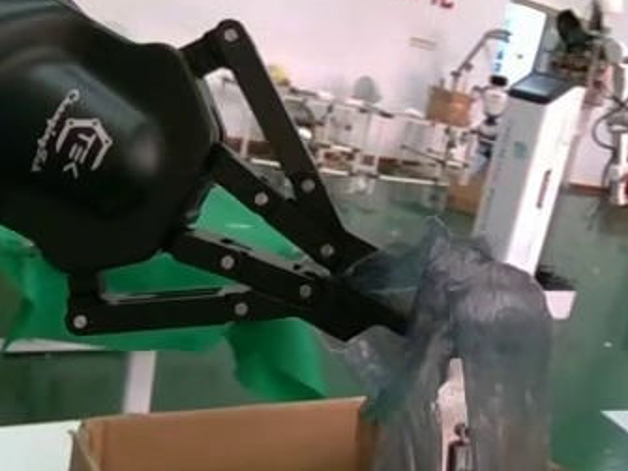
[INFO] straight-line distance the spot at pixel <411, 74> to the spot at pixel <441, 45> (feet): 1.2
[INFO] nearer to lens (the spot at pixel <441, 45> / the spot at pixel <602, 32>): spot at pixel <602, 32>
[INFO] the spot at pixel <225, 297> depth (feet): 0.8
[INFO] camera range to the spot at pixel <182, 6> (feet): 18.0
[INFO] camera distance difference the spot at pixel <411, 74> vs the spot at pixel <42, 121> (feet): 19.3
[INFO] the spot at pixel <441, 396> depth from viewpoint (feet): 0.6
